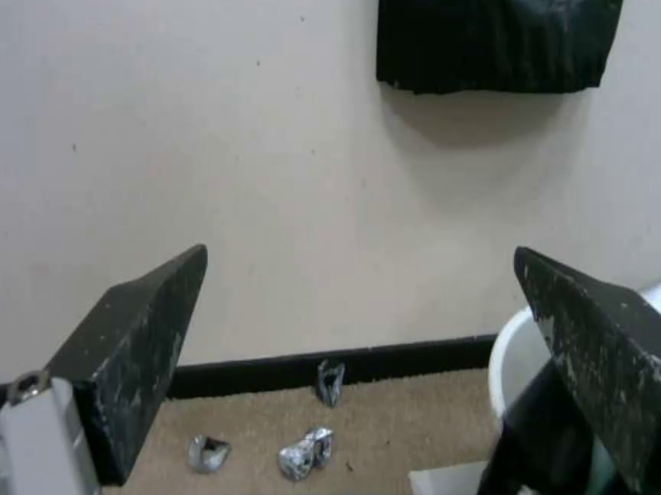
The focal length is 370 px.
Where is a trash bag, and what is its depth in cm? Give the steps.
Pixel: (451, 36)
Edge pixels: (377, 37), (613, 37)
Span in pixels = 613 - 377 = 236 px
True span ≈ 30.4 cm
Depth = focal length × true span / span in pixels = 370 × 30.4 / 236 = 47.7 cm
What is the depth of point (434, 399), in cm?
66.6
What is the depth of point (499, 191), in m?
0.593
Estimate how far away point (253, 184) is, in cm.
56.1
